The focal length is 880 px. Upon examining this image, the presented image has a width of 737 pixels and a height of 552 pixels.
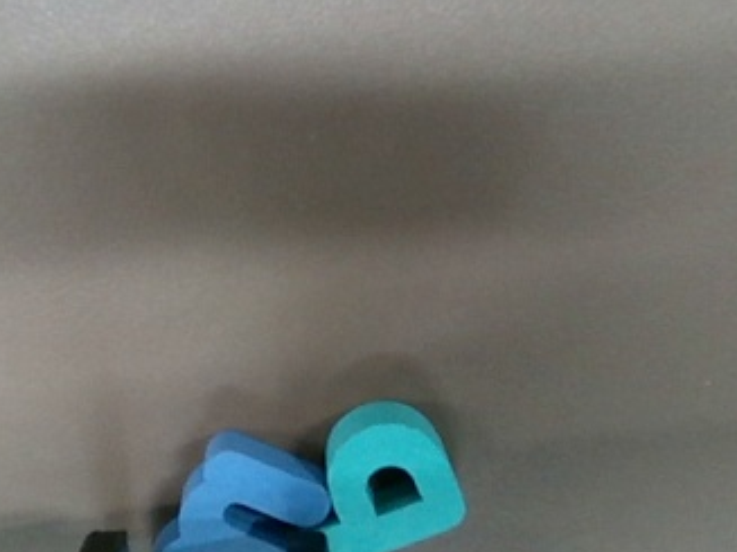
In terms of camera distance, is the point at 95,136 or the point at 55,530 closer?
the point at 95,136

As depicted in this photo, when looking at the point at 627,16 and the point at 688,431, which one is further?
the point at 688,431

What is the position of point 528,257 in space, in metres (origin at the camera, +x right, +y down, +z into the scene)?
(0.027, -0.003, 0.154)

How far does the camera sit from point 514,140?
0.482 feet

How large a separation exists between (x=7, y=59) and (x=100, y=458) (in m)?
0.072

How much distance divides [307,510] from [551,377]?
0.049 meters

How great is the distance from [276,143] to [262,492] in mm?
61

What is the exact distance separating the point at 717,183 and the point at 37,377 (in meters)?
0.121

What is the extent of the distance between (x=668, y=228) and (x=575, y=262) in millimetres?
16

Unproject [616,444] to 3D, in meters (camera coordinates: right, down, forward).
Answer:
(0.045, 0.031, 0.168)

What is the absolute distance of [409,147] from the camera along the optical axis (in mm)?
144

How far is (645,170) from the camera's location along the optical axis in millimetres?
152

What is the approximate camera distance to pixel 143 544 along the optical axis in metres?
0.161

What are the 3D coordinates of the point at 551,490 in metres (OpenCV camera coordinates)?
(0.033, 0.040, 0.169)

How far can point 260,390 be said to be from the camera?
155mm

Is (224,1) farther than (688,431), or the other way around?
(688,431)

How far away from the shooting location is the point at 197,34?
0.134m

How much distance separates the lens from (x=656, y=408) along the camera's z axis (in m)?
0.167

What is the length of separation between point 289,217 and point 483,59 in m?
0.040

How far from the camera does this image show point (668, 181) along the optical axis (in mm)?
153

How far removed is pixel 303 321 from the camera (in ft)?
0.497
